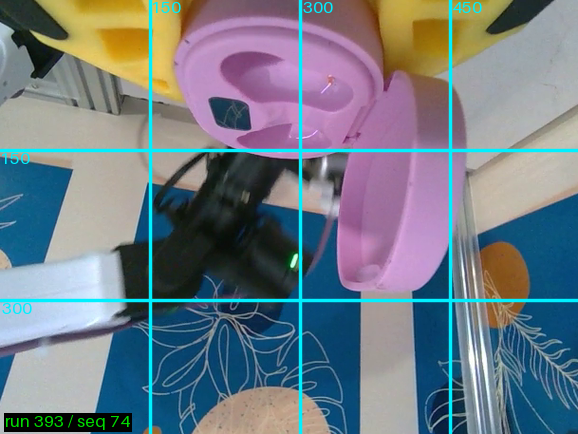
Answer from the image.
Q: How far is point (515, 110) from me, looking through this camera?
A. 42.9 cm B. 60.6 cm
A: B.
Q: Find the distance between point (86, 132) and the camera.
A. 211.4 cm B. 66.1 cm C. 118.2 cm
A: B.
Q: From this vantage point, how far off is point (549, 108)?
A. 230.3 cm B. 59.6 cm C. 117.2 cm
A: B.
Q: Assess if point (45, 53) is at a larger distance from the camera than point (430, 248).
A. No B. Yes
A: B.
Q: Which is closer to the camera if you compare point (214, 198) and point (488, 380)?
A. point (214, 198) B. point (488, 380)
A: A.
